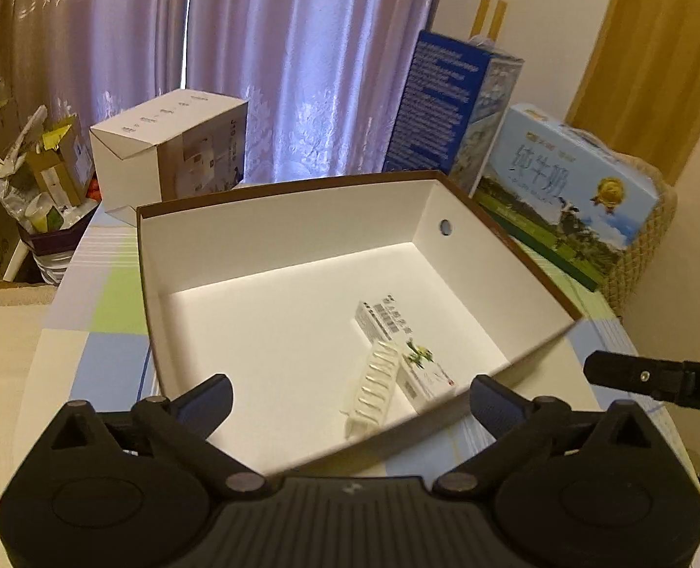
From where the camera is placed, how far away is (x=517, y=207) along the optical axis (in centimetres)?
54.8

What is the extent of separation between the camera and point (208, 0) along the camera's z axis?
870 mm

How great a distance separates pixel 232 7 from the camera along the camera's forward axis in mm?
934

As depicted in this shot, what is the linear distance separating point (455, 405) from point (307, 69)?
1.274 meters

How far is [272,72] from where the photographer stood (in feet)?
3.736

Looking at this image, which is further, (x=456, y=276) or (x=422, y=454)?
(x=456, y=276)

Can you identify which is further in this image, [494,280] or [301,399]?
[494,280]

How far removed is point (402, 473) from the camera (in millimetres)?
280

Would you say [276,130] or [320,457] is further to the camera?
[276,130]

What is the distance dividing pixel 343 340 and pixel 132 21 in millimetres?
1324

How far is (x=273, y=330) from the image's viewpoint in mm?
357

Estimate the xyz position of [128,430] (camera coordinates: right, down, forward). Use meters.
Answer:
(-0.059, 0.039, 0.078)

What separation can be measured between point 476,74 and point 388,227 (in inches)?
8.58

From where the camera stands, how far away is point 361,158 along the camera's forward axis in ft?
4.706

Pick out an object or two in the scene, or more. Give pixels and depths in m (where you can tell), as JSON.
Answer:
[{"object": "small white medicine carton", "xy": [396, 332], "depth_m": 0.354}, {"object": "brown box", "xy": [284, 214], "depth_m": 0.361}, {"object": "clear blister strip", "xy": [374, 390]}, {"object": "wicker seat", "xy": [650, 234], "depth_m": 0.702}]

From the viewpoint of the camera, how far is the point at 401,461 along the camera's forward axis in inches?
11.34

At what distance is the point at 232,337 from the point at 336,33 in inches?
46.30

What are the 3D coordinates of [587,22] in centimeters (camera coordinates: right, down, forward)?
(43.4, -48.3, 42.6)
